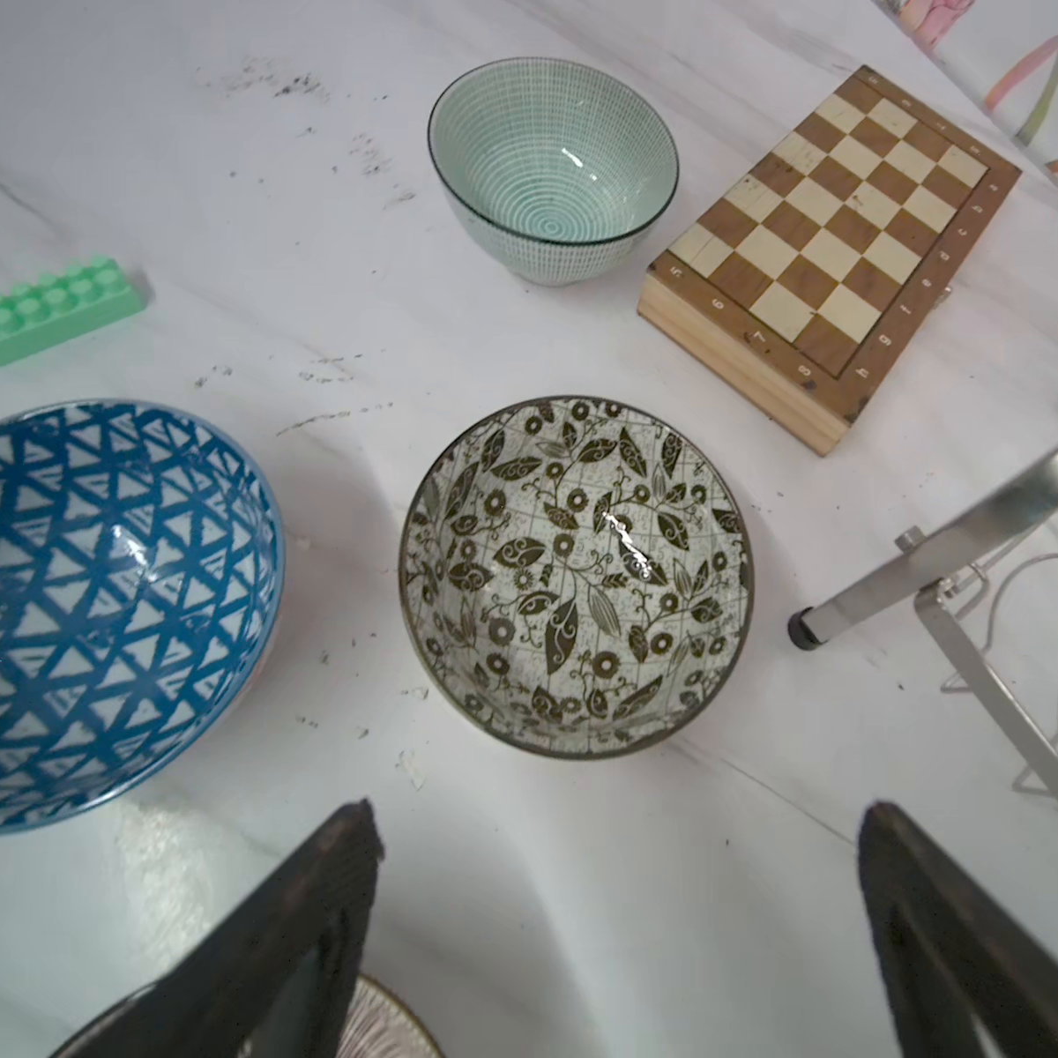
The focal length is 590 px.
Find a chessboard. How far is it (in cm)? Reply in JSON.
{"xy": [795, 288], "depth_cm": 29.6}
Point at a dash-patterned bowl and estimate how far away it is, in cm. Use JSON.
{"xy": [37, 622], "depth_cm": 20.0}
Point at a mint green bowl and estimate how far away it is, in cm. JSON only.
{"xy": [548, 141], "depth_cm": 31.0}
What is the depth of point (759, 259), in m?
0.300
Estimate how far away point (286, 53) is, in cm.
34.7
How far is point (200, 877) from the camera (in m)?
0.193
